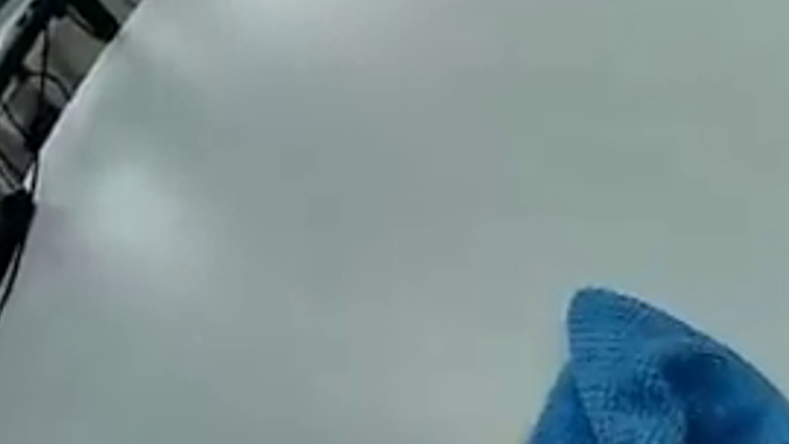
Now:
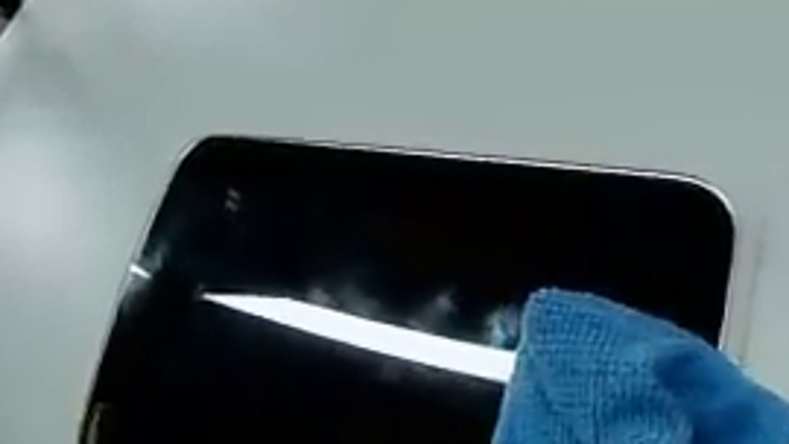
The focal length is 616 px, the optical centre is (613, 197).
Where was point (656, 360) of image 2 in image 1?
moved
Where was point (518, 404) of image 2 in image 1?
moved
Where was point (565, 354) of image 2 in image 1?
moved
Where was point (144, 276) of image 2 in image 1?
out of view
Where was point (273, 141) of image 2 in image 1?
hidden
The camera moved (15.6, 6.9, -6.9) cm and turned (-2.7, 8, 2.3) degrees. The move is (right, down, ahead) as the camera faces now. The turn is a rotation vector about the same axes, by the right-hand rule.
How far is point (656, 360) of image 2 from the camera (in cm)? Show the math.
In image 1: it moved, so can't triangulate
Depth by eye: about 11.3 cm
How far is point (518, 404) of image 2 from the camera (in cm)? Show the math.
In image 1: it moved, so can't triangulate
Depth by eye: about 12.1 cm
